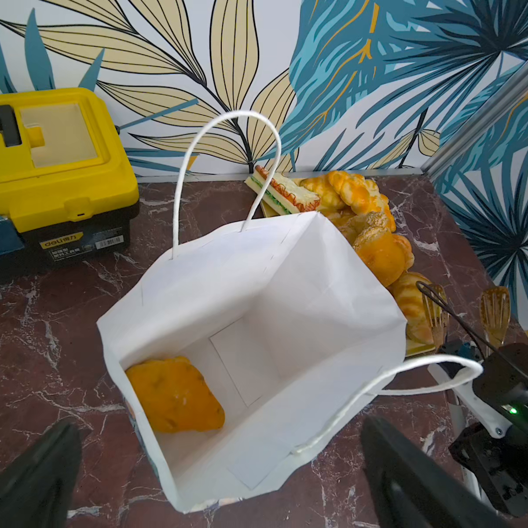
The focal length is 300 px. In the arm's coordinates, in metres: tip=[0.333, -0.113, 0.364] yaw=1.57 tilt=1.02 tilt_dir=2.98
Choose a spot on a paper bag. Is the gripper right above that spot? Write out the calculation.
Paper bag: at (266, 301)
Where the gripper would land: (155, 444)
Error right in the picture: about 0.125 m
Error up in the picture: about 0.156 m
Picture right, in the arm's axes = (cos(yaw), sin(yaw)) = (cos(1.57), sin(1.57)) = (0.001, 1.000)
Picture up, in the arm's axes = (-sin(yaw), cos(yaw)) = (-1.000, 0.001)
Move = error right * picture right + error up * picture up = 0.125 * (0.001, 1.000) + 0.156 * (-1.000, 0.001) = (-0.156, 0.125) m
New position = tip + move = (0.333, -0.113) + (-0.156, 0.125) = (0.177, 0.012) m
Length of the move = sqrt((-0.156)^2 + 0.125^2) = 0.200 m
Lined up (within 0.02 m)? 0.200 >= 0.02, so no
